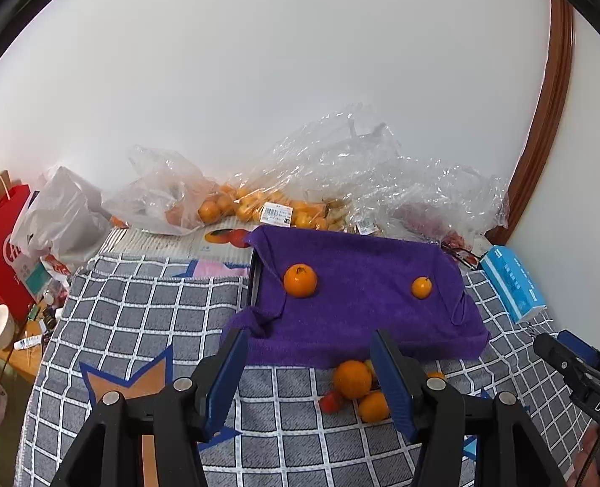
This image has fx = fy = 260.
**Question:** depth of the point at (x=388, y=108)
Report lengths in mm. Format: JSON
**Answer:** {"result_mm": 439}

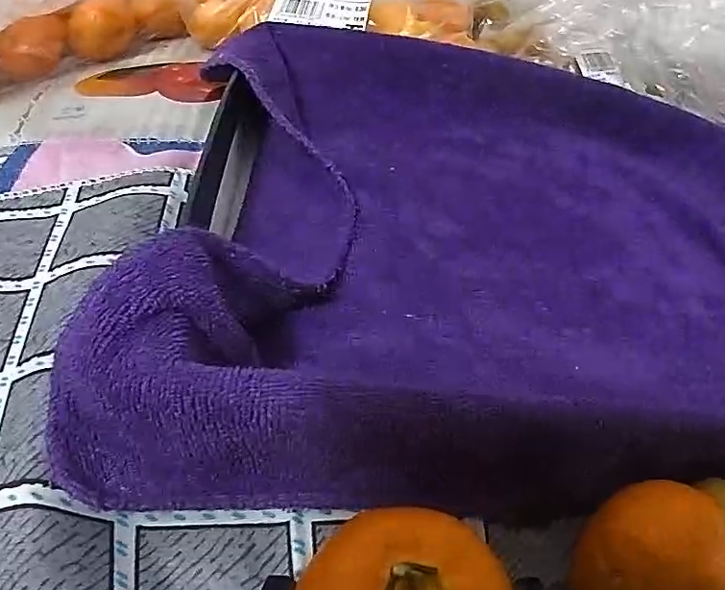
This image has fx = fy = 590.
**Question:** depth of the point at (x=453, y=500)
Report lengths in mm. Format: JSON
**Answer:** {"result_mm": 129}

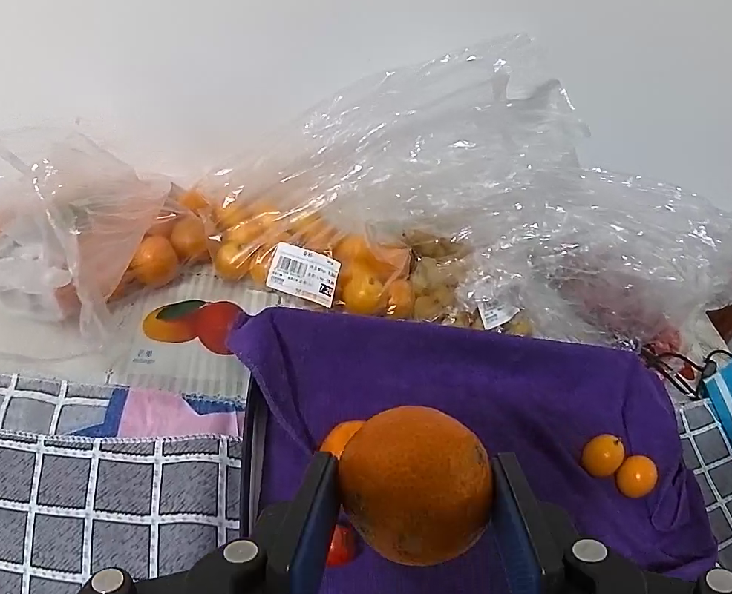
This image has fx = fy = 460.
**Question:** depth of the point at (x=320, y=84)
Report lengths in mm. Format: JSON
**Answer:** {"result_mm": 350}

